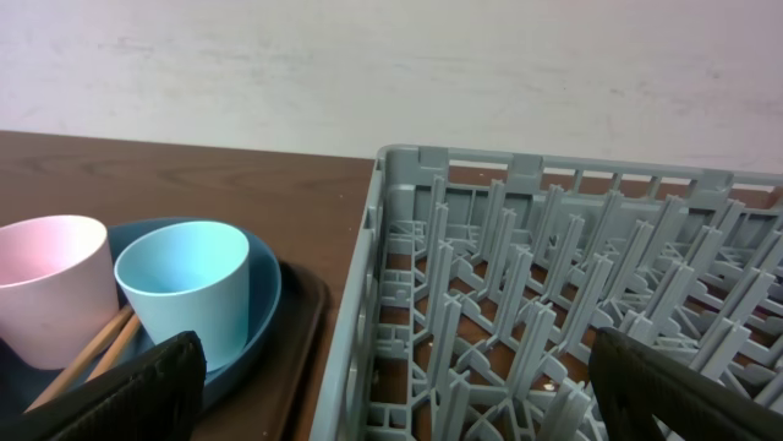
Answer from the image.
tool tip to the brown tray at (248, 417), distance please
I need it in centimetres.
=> 19.5 centimetres
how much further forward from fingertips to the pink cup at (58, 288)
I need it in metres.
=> 0.117 metres
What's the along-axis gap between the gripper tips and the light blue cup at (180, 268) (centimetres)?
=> 16.6 centimetres
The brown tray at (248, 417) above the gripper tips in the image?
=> no
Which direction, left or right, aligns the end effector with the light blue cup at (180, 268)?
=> left
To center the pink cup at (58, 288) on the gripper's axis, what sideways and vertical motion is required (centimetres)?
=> 19.1 centimetres to the left / 6.0 centimetres down
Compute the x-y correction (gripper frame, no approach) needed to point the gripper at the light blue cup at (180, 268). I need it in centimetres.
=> 14.7 centimetres to the left / 7.6 centimetres down
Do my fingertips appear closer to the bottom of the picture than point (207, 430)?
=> no
